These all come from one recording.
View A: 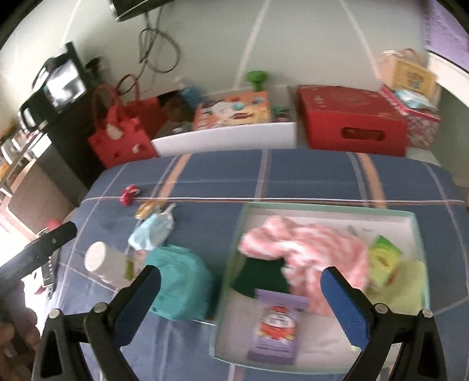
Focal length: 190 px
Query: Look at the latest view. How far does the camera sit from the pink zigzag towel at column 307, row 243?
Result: 175 millimeters
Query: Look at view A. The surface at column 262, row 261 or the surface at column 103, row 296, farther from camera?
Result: the surface at column 103, row 296
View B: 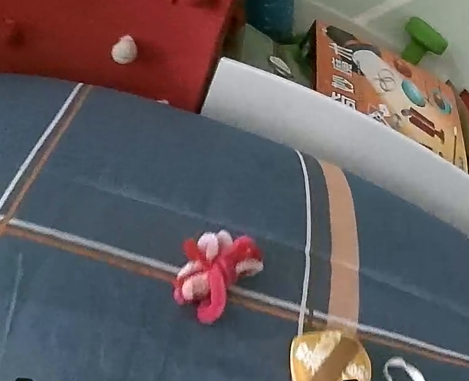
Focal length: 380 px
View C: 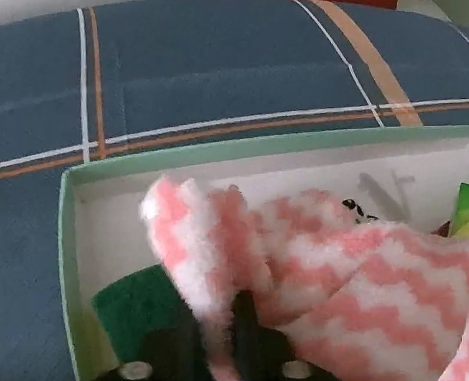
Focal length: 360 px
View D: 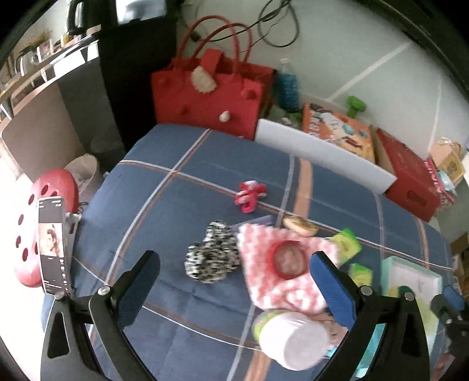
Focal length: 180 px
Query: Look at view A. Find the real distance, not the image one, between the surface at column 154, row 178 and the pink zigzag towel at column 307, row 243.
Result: 409 millimeters
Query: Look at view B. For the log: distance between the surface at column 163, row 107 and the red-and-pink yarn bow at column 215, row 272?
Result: 174 millimeters
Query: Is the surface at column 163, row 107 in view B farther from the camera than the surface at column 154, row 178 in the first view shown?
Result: no
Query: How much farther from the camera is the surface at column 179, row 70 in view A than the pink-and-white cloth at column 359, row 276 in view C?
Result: 533 millimeters
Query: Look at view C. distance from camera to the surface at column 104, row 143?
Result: 200 millimeters
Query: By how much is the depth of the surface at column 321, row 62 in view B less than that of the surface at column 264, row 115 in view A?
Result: 84 millimeters
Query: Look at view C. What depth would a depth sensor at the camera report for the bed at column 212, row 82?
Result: 238 millimeters
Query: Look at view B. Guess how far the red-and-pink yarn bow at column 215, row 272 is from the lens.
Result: 200 millimeters
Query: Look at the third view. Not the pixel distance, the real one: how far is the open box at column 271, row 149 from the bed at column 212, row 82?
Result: 79 millimeters
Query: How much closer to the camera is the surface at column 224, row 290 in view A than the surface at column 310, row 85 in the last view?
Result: 295 millimeters
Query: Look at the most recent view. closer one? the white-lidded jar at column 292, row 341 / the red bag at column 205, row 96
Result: the white-lidded jar
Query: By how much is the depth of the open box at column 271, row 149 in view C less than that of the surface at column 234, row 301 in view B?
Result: 30 millimeters
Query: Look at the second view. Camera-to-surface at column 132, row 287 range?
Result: 201 millimeters
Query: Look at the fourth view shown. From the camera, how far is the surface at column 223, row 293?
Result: 217 millimeters
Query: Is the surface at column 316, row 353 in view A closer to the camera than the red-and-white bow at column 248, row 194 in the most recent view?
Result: yes
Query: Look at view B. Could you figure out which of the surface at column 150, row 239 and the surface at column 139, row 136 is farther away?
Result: the surface at column 139, row 136
